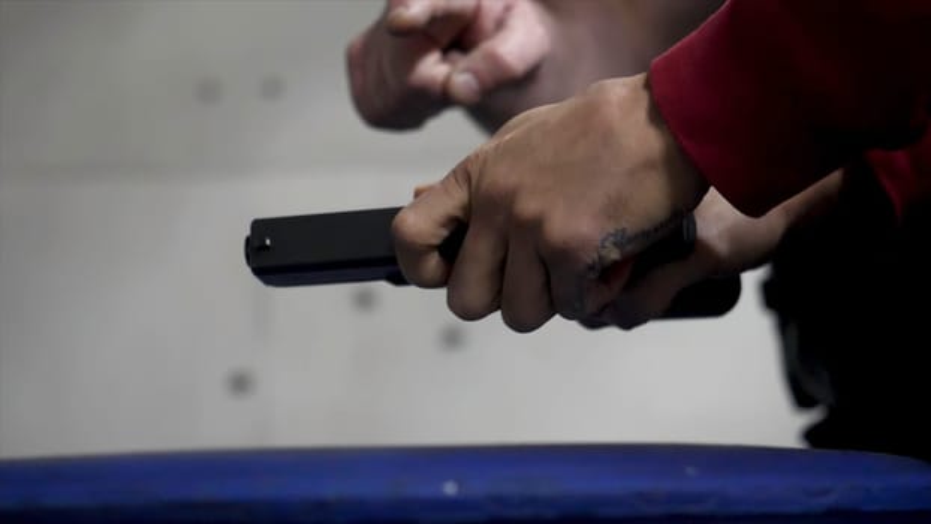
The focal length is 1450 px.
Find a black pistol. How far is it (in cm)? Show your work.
Pixel: (376, 256)
Edge pixels: (246, 243), (740, 279)
Size in the image = sqrt((740 - 246)**2 + (279 - 243)**2) = 495 px
Physical size ~ 20.5 cm
Distance = focal length * physical size / size in the image = 1450 * 20.5 / 495 = 60.1 cm
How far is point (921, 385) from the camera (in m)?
0.63
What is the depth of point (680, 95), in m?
0.52
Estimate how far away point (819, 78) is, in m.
0.50
